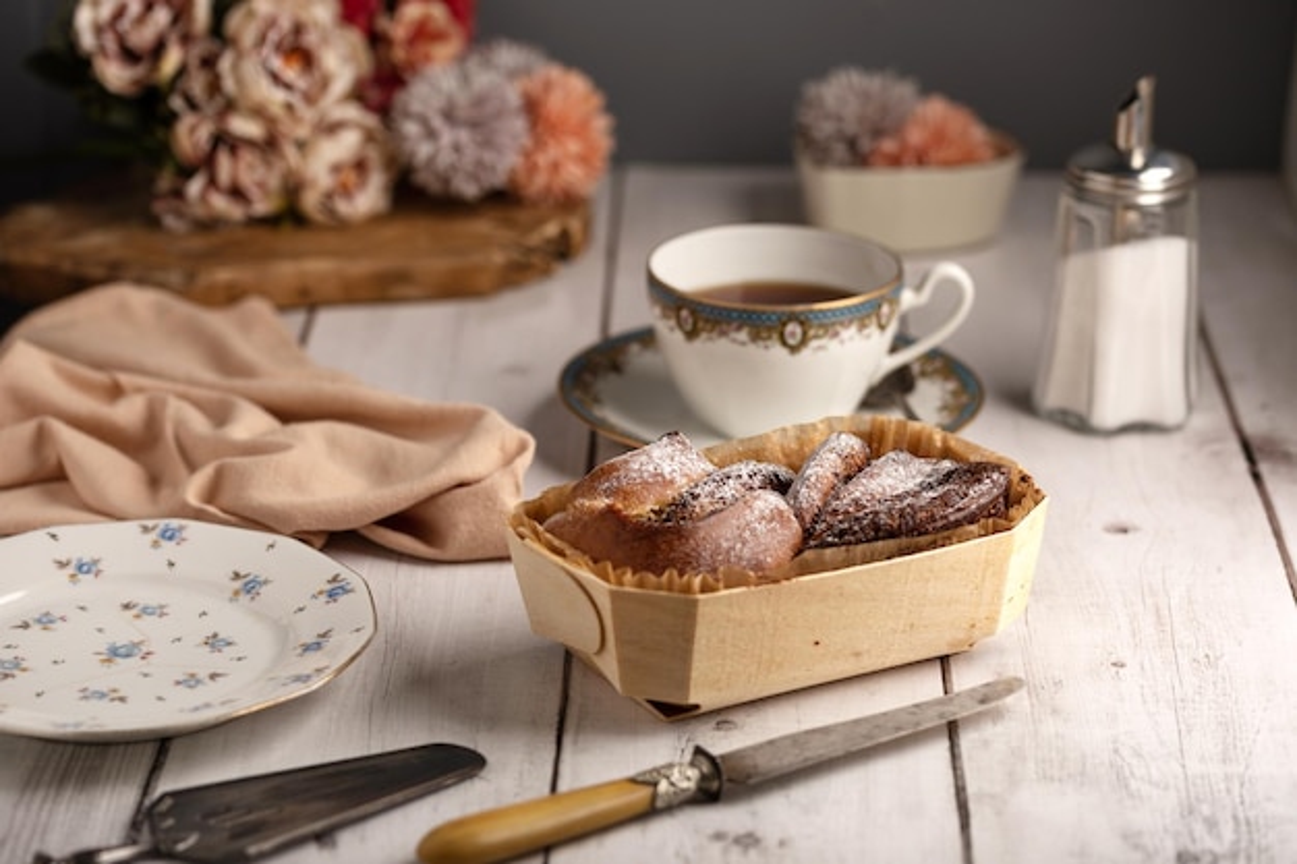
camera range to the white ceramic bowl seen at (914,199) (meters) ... 1.194
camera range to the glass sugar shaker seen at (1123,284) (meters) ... 1.000
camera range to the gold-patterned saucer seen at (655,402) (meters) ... 1.023
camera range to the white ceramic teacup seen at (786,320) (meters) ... 0.964
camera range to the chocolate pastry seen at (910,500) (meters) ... 0.838
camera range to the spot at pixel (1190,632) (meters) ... 0.884
